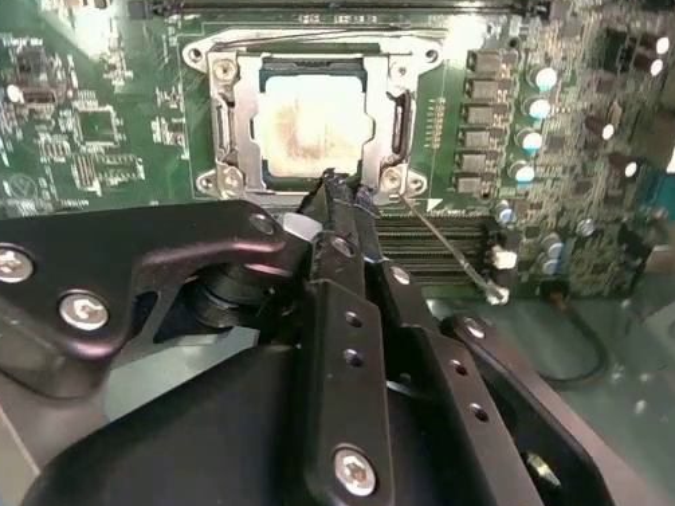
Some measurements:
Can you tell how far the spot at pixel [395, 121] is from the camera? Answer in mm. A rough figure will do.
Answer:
220 millimetres.
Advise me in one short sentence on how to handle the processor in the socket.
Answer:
Hold it only by its edges and lift it straight up once its retention frame is released.
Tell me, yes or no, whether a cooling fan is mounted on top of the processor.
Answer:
No, its top is bare.
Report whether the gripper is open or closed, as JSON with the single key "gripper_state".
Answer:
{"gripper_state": "closed"}
